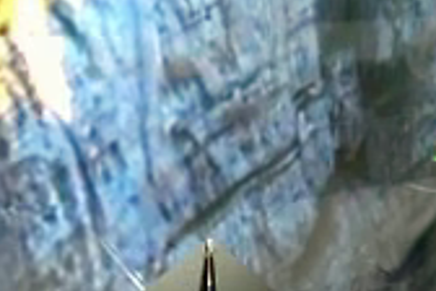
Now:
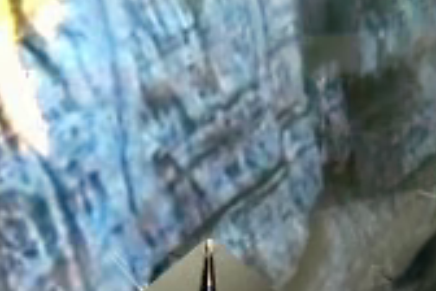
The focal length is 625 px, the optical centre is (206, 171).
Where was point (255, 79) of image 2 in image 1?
[273, 58]
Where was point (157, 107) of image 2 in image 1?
[177, 81]
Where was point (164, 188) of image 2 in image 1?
[181, 161]
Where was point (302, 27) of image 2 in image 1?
[321, 10]
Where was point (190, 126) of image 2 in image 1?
[209, 101]
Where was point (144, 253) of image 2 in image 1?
[159, 224]
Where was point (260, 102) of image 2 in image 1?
[277, 82]
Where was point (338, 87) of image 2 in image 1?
[353, 73]
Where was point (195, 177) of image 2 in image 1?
[211, 153]
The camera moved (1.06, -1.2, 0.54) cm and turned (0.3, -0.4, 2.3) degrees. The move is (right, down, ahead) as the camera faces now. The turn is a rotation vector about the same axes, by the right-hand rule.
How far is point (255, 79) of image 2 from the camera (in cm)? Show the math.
Match in image 1: (273, 58)
Lens distortion: small
Corrected for the turn = (273, 58) rotated by (-0.3, 0.4, -2.3) degrees = (273, 59)
Shift in y = 59 − 79 = -20 px
Pixels from centre = 59 − 171 = -112 px
Depth = (focal length × move down − pixels from centre × move ahead) / shift = (625 × (-1.2) − (-112) × 0.54) / (-20) = (-750 − (-60.48)) / (-20) = -689.52 / (-20) = 34.5 cm
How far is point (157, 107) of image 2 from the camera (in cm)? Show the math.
Match in image 1: (177, 81)
Lens distortion: small
Corrected for the turn = (177, 81) rotated by (-0.3, 0.4, -2.3) degrees = (178, 86)
Shift in x = 178 − 157 = 21 px
Pixels from centre = 178 − 206 = -28 px
Depth = (focal length × move right − pixels from centre × move ahead) / shift = (625 × 1.06 − (-28) × 0.54) / 21 = (662.5 − (-15.12)) / 21 = 677.62 / 21 = 32.3 cm
